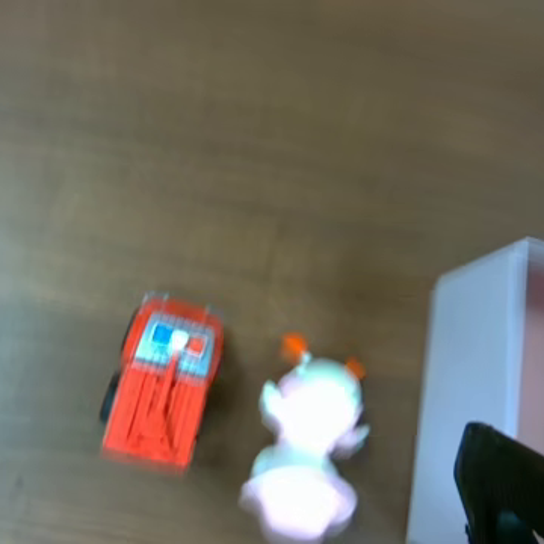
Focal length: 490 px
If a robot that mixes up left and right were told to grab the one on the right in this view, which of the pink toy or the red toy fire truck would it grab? the red toy fire truck
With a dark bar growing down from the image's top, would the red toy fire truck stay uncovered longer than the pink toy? no
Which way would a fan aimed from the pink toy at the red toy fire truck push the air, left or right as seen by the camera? left
